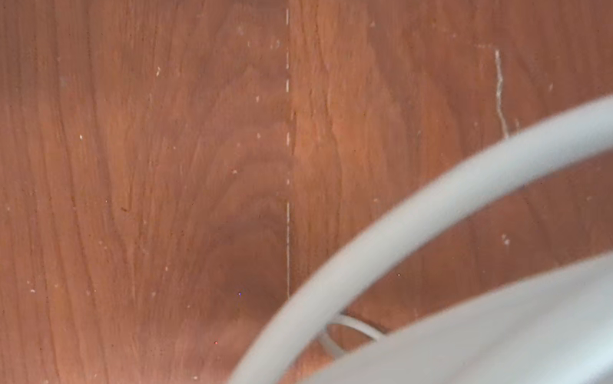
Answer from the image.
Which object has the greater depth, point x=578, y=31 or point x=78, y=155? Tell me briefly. From the camera's viewpoint, the farther of point x=578, y=31 and point x=78, y=155 is point x=578, y=31.
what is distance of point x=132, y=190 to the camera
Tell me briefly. In camera coordinates, point x=132, y=190 has a depth of 19.2 centimetres.
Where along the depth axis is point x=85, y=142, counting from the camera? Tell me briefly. Point x=85, y=142 appears at a camera distance of 18.5 centimetres.
